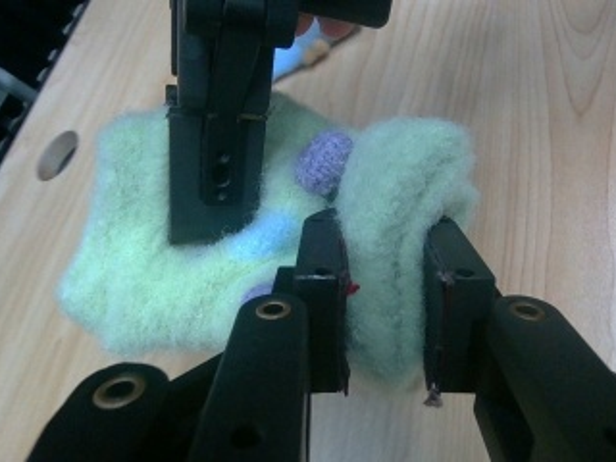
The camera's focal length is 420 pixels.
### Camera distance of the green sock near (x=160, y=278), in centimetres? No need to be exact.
10 cm

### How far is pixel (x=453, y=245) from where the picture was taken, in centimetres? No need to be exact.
8 cm

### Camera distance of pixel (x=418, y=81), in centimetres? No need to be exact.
22 cm

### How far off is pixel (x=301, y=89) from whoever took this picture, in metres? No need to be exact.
0.26 m

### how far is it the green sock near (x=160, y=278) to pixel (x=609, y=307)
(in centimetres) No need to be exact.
15 cm

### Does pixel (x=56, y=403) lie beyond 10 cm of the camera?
yep

